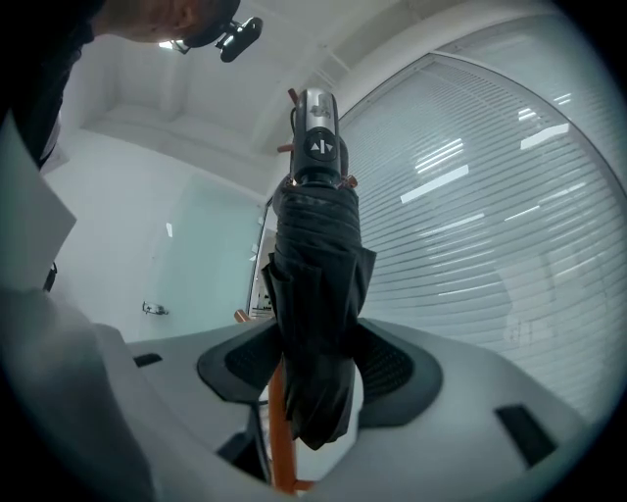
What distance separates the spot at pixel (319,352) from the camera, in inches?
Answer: 3.2 inches
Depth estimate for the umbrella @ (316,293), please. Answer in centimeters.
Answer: 7.9 centimeters
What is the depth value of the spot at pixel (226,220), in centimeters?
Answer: 139.7 centimeters
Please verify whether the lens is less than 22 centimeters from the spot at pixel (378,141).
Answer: no
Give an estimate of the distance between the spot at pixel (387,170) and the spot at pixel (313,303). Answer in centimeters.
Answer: 56.0 centimeters
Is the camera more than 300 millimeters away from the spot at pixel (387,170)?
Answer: yes
